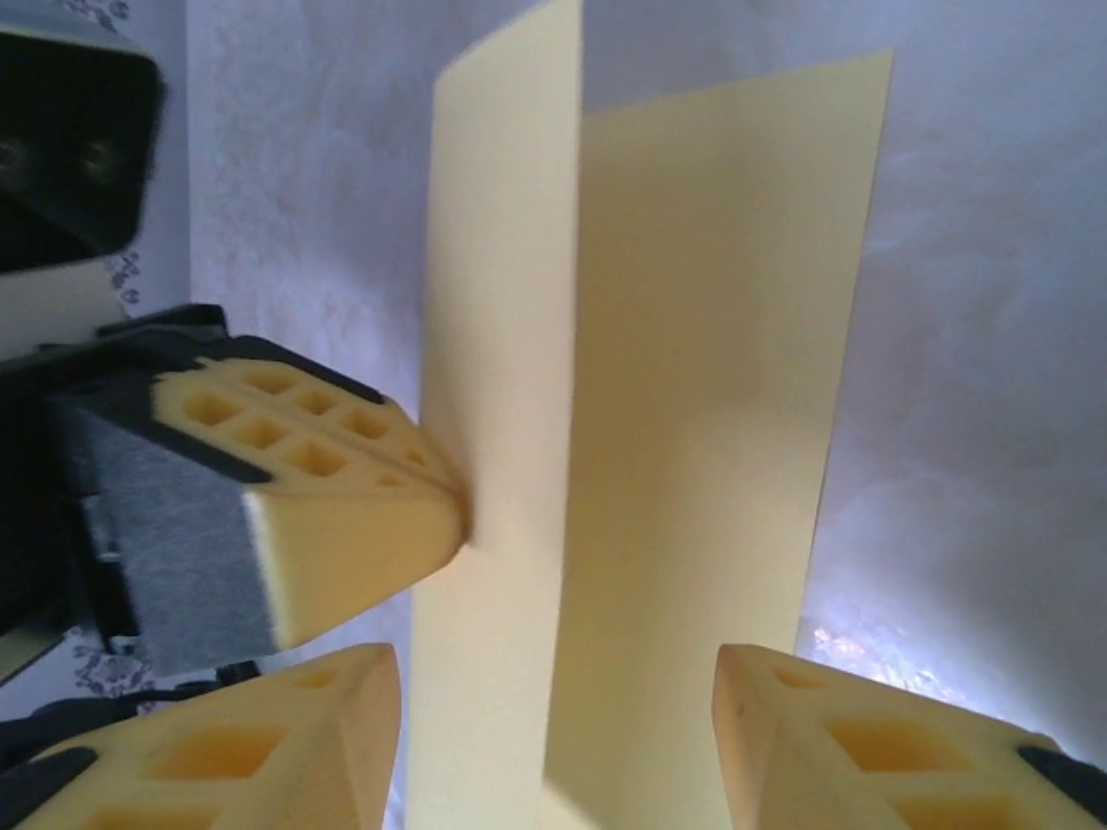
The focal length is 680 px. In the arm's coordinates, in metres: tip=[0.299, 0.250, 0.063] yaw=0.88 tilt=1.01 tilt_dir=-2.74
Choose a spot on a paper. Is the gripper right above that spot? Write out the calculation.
Paper: at (685, 344)
Going straight down, the gripper lands at: (786, 608)
Offset right in the image ≈ -0.023 m
Offset up in the image ≈ 0.048 m
Image right, in the arm's axes = (cos(yaw), sin(yaw)) = (cos(0.88), sin(0.88)) = (0.637, 0.771)
Image up, in the arm's axes = (-sin(yaw), cos(yaw)) = (-0.771, 0.637)
Move = offset right × image right + offset up × image up = -0.023 × (0.637, 0.771) + 0.048 × (-0.771, 0.637) = (-0.052, 0.013) m
Goal = tip + move = (0.299, 0.250) + (-0.052, 0.013) = (0.247, 0.263) m
Length of the move = √((-0.052)² + 0.013²) = 0.054 m
Lined up (within 0.02 m)? 0.054 ≥ 0.02, so no
